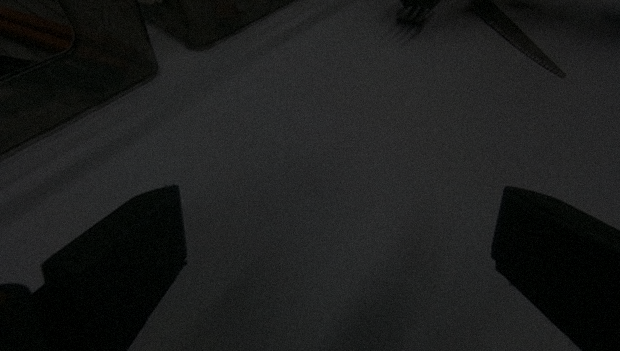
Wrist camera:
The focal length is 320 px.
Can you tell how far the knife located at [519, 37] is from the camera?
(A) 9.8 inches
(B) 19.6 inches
A
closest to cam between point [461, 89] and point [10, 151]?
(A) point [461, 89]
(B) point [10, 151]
B
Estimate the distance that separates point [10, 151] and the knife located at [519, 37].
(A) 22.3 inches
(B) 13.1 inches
B
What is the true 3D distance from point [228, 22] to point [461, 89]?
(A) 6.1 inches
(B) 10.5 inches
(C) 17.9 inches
A
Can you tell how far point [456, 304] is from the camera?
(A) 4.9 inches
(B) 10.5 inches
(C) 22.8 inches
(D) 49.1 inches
A
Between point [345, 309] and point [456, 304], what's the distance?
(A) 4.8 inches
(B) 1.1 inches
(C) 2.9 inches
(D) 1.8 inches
D
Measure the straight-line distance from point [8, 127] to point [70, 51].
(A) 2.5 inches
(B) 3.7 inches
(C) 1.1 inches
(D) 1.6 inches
D
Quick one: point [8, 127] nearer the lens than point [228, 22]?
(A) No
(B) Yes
B
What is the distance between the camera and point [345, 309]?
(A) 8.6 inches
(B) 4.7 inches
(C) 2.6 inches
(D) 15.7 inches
B
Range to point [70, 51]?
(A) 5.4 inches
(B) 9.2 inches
A
